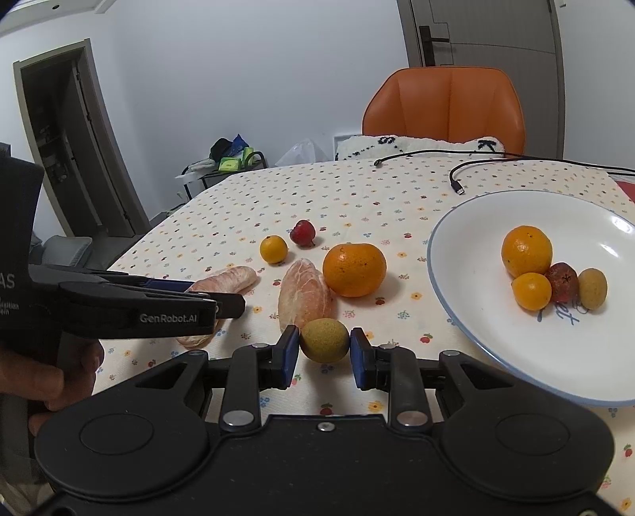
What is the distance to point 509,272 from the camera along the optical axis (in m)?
0.187

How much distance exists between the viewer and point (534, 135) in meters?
1.232

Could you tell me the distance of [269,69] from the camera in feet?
4.948

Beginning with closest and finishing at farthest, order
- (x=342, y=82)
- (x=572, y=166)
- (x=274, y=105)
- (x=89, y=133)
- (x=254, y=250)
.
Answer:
(x=254, y=250)
(x=572, y=166)
(x=342, y=82)
(x=274, y=105)
(x=89, y=133)

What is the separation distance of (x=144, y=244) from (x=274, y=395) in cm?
34.2

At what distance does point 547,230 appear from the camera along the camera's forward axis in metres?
0.201

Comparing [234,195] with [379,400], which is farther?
[234,195]

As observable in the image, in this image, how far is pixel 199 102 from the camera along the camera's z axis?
176.8 cm

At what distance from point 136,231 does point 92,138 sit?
105.6cm

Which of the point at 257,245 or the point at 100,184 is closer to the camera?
the point at 257,245

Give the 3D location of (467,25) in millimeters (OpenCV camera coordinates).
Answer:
(718, -1206, 1016)

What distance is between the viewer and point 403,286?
8.30 inches

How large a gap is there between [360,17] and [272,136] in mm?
944

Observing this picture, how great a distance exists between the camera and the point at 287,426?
5.5cm

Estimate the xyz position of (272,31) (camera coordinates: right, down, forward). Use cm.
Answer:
(-31.9, -136.4, 134.6)

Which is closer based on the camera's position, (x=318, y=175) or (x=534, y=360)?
(x=534, y=360)

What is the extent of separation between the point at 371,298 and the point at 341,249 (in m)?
0.041

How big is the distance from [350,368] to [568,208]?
0.229 m

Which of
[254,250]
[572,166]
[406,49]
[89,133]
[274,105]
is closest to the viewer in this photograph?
[254,250]

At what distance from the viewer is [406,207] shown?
0.310m

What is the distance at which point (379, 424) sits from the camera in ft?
0.183

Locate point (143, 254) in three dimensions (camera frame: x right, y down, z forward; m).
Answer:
(-0.251, -0.010, 0.353)

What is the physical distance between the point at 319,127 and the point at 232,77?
0.694 m
